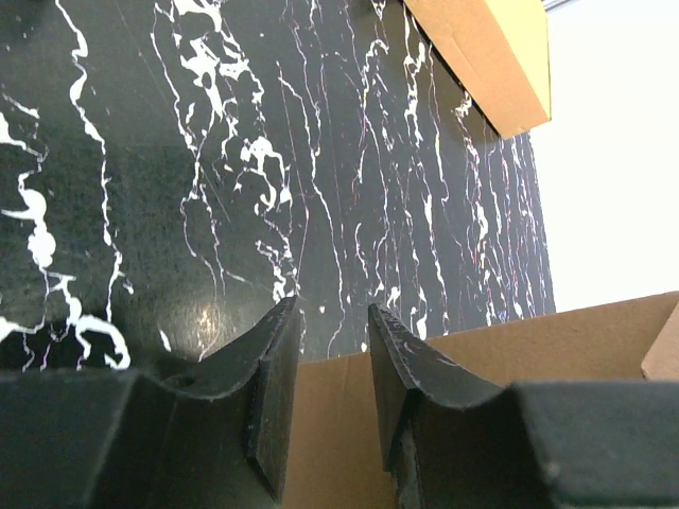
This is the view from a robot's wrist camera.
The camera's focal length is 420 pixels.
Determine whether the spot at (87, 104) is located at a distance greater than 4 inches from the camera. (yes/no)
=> Yes
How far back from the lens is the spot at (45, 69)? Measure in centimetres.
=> 15.9 centimetres
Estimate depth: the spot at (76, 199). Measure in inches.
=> 6.4 inches
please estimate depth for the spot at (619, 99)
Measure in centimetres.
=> 64.3 centimetres
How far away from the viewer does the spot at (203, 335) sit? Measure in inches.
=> 7.7 inches
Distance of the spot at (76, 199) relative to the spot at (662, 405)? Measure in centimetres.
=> 18.7 centimetres
